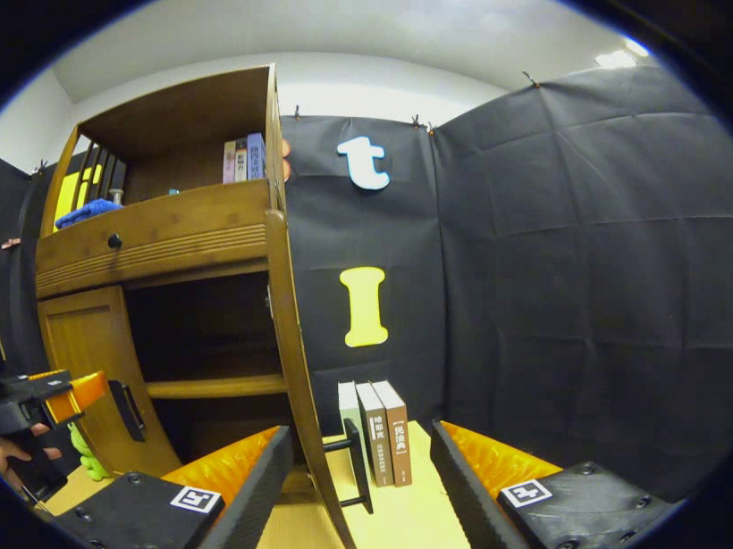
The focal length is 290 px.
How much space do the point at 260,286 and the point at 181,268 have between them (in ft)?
1.40

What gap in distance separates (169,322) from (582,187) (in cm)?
130.5

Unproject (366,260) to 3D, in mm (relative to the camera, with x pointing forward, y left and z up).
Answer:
(1045, -2, 60)

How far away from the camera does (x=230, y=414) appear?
0.70m

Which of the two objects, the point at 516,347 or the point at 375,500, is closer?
the point at 375,500

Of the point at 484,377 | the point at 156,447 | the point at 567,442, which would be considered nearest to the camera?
the point at 156,447

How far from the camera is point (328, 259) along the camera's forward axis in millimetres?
996

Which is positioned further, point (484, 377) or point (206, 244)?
point (484, 377)

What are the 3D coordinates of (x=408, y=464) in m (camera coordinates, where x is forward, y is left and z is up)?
(0.481, -0.096, -0.461)

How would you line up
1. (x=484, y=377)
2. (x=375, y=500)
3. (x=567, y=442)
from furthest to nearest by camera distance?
(x=484, y=377), (x=567, y=442), (x=375, y=500)

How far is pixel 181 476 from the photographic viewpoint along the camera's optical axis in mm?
65

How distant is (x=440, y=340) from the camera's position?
111.8 centimetres

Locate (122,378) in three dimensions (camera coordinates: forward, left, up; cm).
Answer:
(32.8, 42.7, -19.3)

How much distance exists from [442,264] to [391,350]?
0.45m

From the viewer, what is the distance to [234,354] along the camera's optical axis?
2.268 feet

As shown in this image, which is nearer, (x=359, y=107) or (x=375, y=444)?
(x=375, y=444)

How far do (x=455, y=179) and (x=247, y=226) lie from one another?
3.172 feet

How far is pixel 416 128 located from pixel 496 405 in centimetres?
140.8

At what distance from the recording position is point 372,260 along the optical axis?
1051 mm

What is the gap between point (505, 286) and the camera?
2.928 ft

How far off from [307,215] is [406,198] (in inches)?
16.39

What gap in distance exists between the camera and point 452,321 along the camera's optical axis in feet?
3.64

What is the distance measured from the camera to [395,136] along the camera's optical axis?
1.17 m
